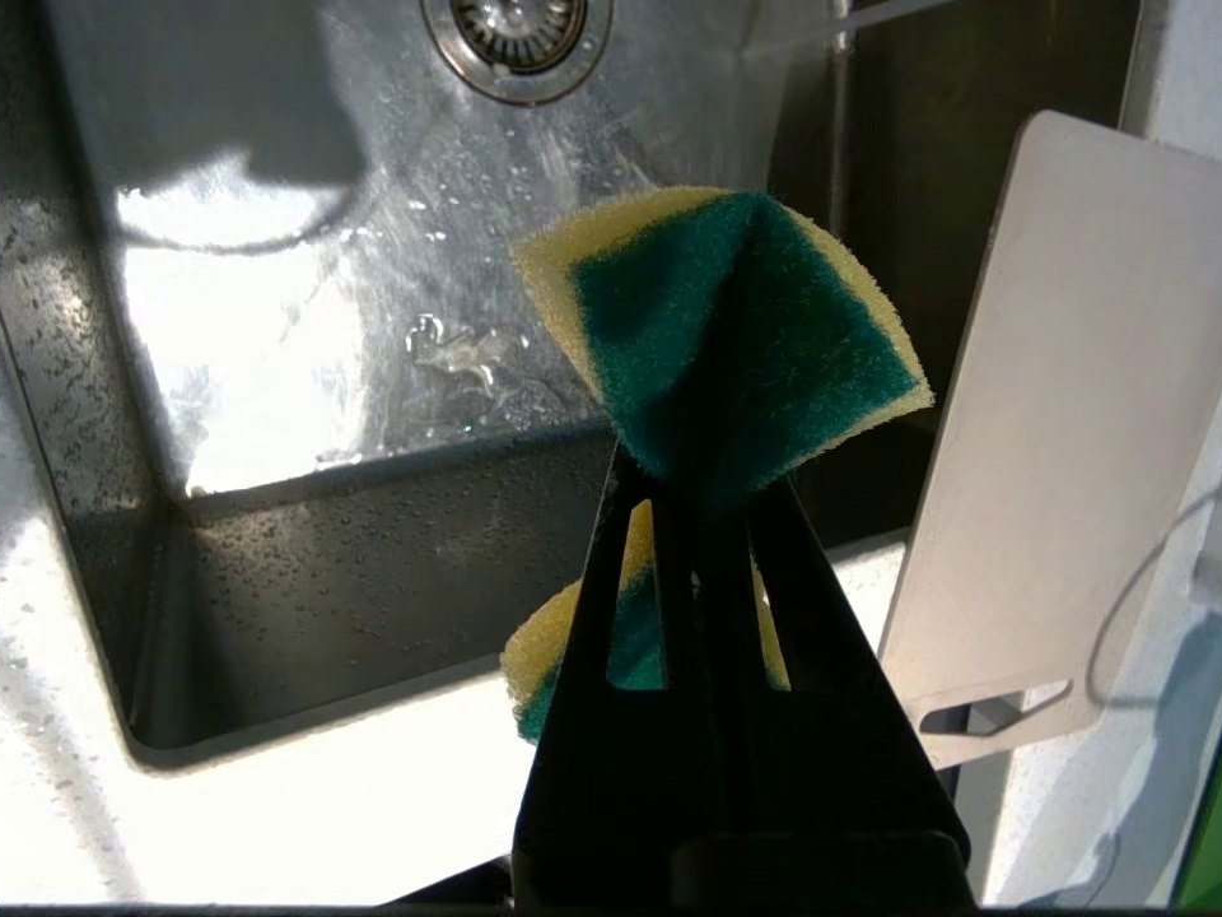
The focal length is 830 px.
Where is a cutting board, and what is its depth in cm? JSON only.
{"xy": [1133, 243], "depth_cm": 42.9}
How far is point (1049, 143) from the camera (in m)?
0.381
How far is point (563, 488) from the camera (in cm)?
51.0
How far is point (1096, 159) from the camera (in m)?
0.399
